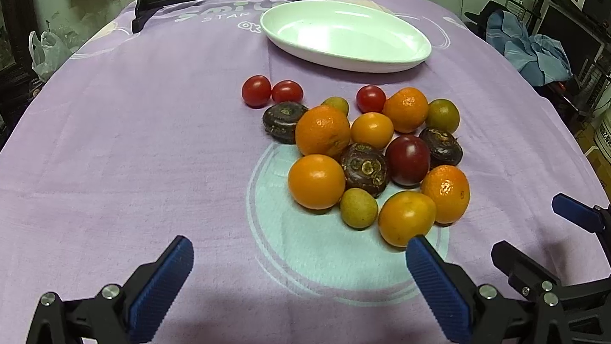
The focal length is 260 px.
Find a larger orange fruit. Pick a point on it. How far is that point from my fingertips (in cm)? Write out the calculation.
Where the fingertips would meet: at (298, 230), depth ≈ 13.1 cm
Larger orange fruit: at (324, 131), depth ≈ 18.9 cm
Forward = object depth - fingertip depth = 18.9 - 13.1 = 5.8 cm
Right of the fingertips ≈ 1.8 cm
Down from the fingertips ≈ -5.7 cm
Distance = sqrt(forward^2 + right^2 + down^2) = sqrt(5.8^2 + 1.8^2 + (-5.7)^2) = 8.3 cm
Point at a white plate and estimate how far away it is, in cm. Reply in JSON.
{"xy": [342, 35], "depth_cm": 37.1}
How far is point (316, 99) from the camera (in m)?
0.265
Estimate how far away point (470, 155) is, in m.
0.227
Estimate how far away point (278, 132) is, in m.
0.214
